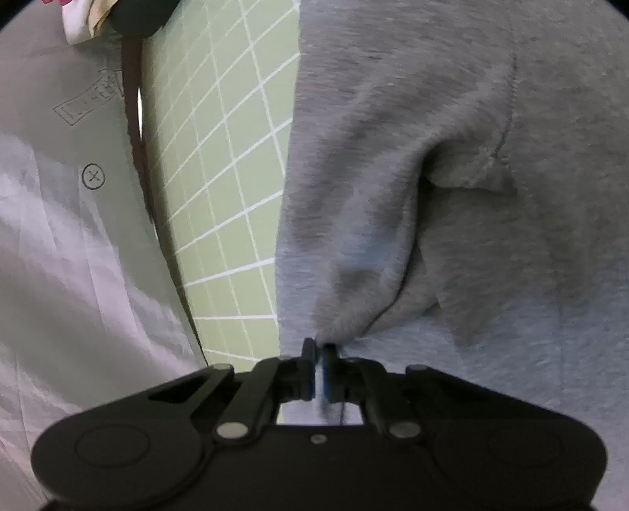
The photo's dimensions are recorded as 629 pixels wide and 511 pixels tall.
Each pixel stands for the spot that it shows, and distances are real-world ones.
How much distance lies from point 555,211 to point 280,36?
17.6 cm

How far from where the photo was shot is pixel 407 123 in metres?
0.093

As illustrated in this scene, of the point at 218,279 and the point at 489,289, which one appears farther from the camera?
the point at 218,279

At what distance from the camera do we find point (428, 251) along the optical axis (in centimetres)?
10.1

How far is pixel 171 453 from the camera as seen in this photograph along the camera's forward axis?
0.138ft

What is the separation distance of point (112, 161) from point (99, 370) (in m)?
0.223

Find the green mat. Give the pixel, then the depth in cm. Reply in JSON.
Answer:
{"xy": [220, 176], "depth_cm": 21.5}

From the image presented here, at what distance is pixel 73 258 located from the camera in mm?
222

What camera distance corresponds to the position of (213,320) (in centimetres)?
27.4

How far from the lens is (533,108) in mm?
65

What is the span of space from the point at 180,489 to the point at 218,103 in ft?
0.777

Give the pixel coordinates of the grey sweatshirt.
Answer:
(433, 156)

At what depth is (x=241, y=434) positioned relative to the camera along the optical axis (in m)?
0.051

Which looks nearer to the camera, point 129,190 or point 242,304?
point 242,304

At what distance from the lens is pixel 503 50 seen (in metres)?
0.065

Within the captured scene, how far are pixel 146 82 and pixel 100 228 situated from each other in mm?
224

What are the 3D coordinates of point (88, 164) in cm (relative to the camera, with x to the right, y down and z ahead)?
(-23.0, -9.6, 22.5)

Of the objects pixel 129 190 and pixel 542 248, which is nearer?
pixel 542 248

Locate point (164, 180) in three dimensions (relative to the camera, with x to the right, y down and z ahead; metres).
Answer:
(-0.168, -0.086, 0.293)

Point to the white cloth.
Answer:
(57, 235)
